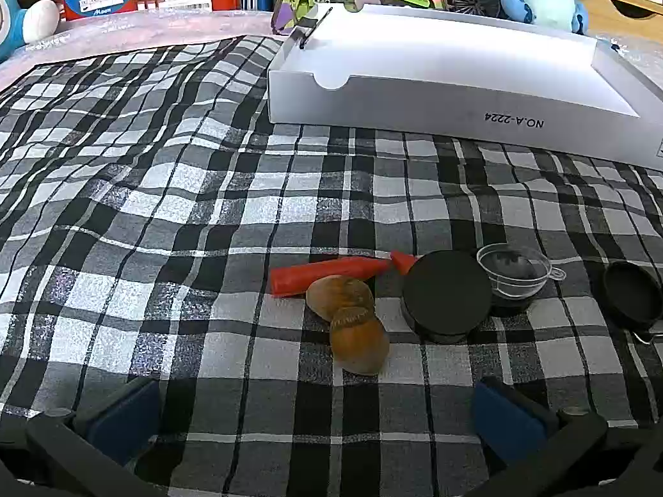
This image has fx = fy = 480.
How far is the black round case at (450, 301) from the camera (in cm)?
17.6
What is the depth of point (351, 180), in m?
0.239
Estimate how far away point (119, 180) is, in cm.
23.8
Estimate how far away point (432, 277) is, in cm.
17.1
